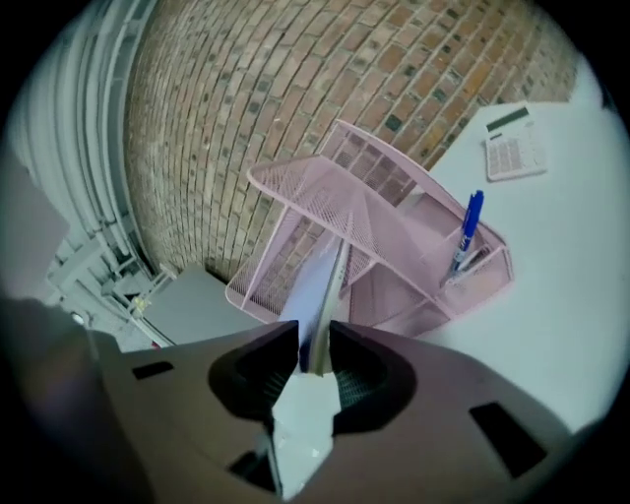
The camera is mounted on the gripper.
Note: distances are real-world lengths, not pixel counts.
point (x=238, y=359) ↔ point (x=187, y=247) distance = 48.9 inches
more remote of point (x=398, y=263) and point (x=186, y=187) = point (x=186, y=187)
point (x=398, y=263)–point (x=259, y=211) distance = 23.2 inches
